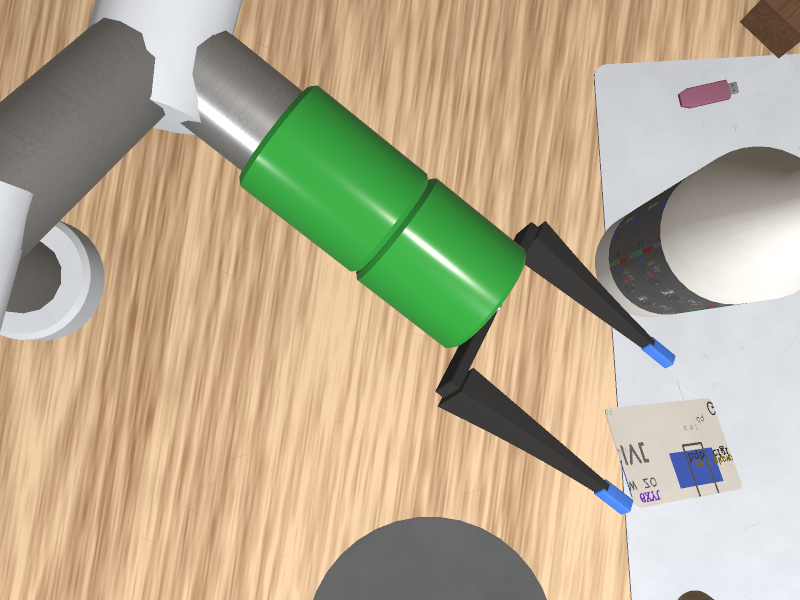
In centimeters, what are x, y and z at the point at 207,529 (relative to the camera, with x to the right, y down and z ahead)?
(-13.5, 16.1, 58.4)

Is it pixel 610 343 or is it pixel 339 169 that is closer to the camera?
pixel 339 169

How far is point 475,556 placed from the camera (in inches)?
22.48

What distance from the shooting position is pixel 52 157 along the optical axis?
1.113 ft

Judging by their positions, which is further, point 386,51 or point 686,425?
point 386,51

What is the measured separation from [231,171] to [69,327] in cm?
15.6

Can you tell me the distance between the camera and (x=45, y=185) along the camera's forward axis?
1.108ft

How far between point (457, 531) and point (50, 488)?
0.287 meters

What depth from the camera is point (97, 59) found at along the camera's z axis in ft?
1.189

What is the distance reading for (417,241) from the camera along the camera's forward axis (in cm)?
39.9

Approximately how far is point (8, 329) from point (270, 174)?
0.271 meters

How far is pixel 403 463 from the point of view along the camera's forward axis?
587 mm

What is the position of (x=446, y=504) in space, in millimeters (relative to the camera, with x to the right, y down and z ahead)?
(33, 144, 585)

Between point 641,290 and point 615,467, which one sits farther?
point 615,467

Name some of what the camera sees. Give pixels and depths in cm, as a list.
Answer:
- card (672, 451): 45.8 cm

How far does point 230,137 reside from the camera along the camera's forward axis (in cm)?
39.8

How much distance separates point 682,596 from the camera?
0.575 metres

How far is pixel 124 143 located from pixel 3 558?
0.362 m
